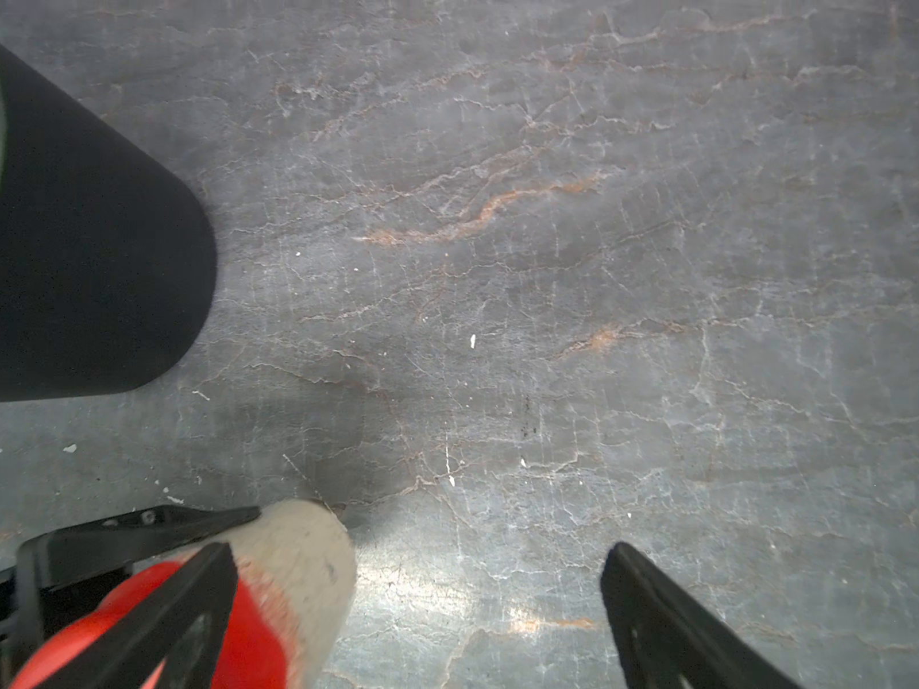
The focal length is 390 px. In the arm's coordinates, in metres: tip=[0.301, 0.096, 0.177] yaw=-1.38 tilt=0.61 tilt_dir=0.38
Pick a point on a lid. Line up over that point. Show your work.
Lid: at (248, 645)
Going straight down, the gripper lands at: (453, 458)
Offset right in the picture: about -0.055 m
Offset up in the picture: about -0.032 m
Picture right, in the arm's axes = (cos(yaw), sin(yaw)) = (cos(-1.38), sin(-1.38)) = (0.190, -0.982)
Picture up, in the arm's axes = (-sin(yaw), cos(yaw)) = (0.982, 0.190)
Move = offset right * picture right + offset up * picture up = -0.055 * (0.190, -0.982) + (-0.032) * (0.982, 0.190) = (-0.042, 0.048) m
Goal = tip + move = (0.301, 0.096) + (-0.042, 0.048) = (0.259, 0.144) m
Length of the move = sqrt((-0.042)^2 + 0.048^2) = 0.064 m
Lined up before moving (within 0.02 m)? 0.064 >= 0.02, so no
